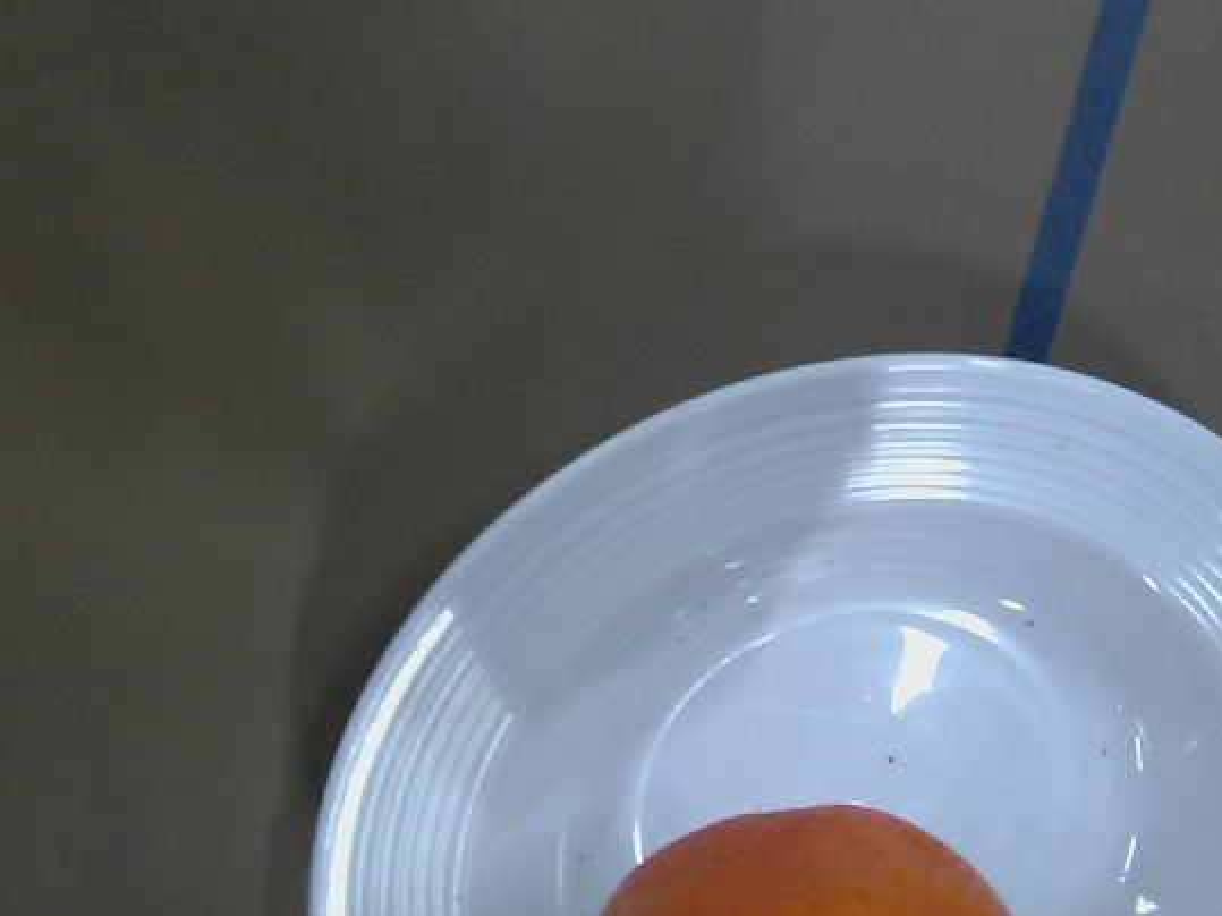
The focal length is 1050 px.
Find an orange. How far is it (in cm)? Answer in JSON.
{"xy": [808, 901], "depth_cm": 13.9}
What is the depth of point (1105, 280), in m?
0.226
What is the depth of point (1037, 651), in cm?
22.4
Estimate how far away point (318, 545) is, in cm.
21.8
